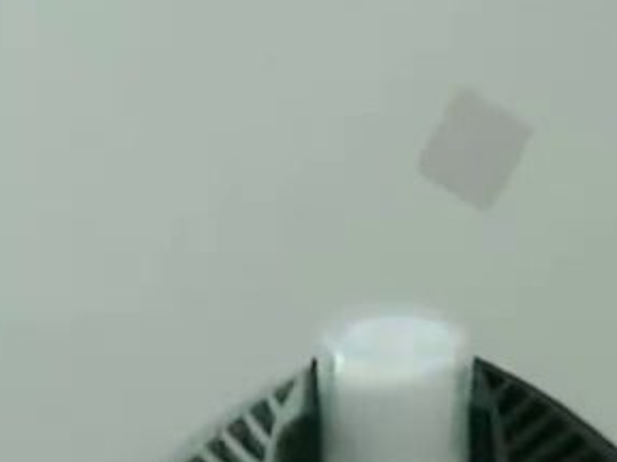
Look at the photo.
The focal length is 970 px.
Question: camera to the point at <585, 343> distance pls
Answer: 52.2 cm

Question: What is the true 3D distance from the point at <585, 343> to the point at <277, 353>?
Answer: 16.9 cm

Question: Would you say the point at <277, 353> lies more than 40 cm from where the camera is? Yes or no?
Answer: yes

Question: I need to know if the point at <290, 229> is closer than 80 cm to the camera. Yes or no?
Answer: yes

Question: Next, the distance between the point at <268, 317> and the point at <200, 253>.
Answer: 4.8 cm

